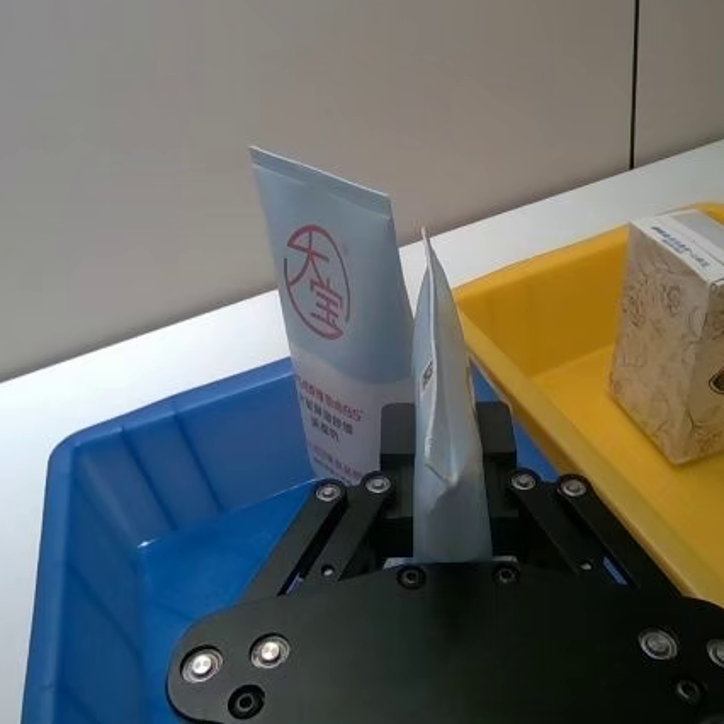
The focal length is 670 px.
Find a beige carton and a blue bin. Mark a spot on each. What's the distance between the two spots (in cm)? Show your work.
Beige carton: pixel (701, 284), depth: about 25.7 cm
Blue bin: pixel (172, 497), depth: about 31.0 cm
Difference across the image: about 24.3 cm
Depth difference = 31.0 - 25.7 = 5.3 cm
Straight-line distance = sqrt(difference across the image^2 + depth difference^2) = sqrt(24.3^2 + 5.3^2) = 24.9 cm
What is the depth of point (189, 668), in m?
0.10
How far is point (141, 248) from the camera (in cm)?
45.7
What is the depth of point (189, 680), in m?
0.10
